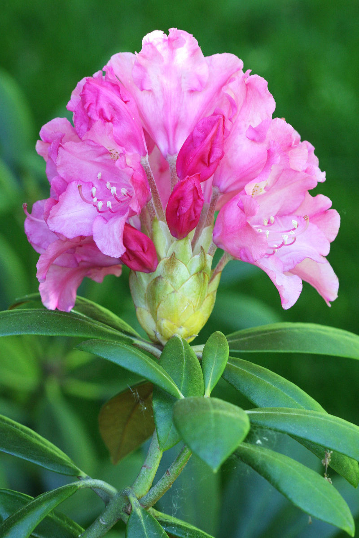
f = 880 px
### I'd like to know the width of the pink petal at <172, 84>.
Something like 0.038 meters.

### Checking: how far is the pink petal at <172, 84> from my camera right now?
The pink petal at <172, 84> sits about 0.285 meters away.

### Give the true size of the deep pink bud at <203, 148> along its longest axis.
Around 0.024 meters, longest side.

